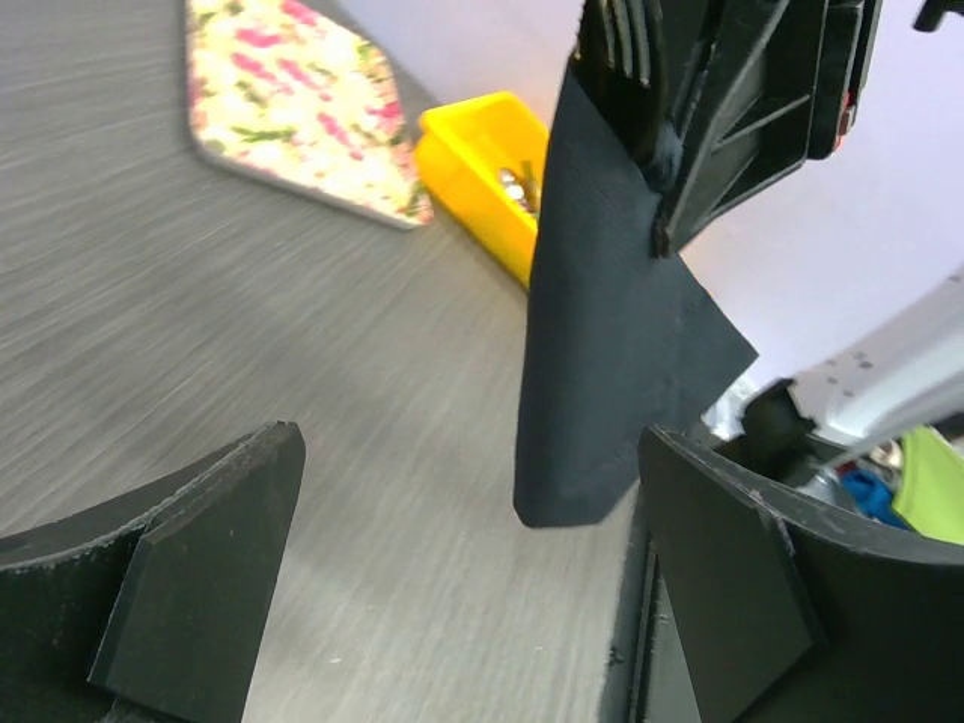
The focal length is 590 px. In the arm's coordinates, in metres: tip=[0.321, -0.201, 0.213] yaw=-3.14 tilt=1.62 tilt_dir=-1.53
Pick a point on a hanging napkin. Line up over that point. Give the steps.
Hanging napkin: at (603, 317)
Spot straight below the gripper: (218, 652)
Gap right in the image ~ 0.037 m
Gap up in the image ~ 0.051 m
Image right, in the arm's axes = (cos(yaw), sin(yaw)) = (cos(-3.14), sin(-3.14)) = (-1.000, -0.002)
Image up, in the arm's axes = (-sin(yaw), cos(yaw)) = (0.002, -1.000)
Move = gap right * image right + gap up * image up = 0.037 * (-1.000, -0.002) + 0.051 * (0.002, -1.000) = (-0.037, -0.051) m
Goal = tip + move = (0.321, -0.201) + (-0.037, -0.051) = (0.284, -0.252) m
Distance to move = sqrt((-0.037)**2 + (-0.051)**2) = 0.063 m
Lined up to begin with (within 0.02 m)? 0.063 >= 0.02, so no
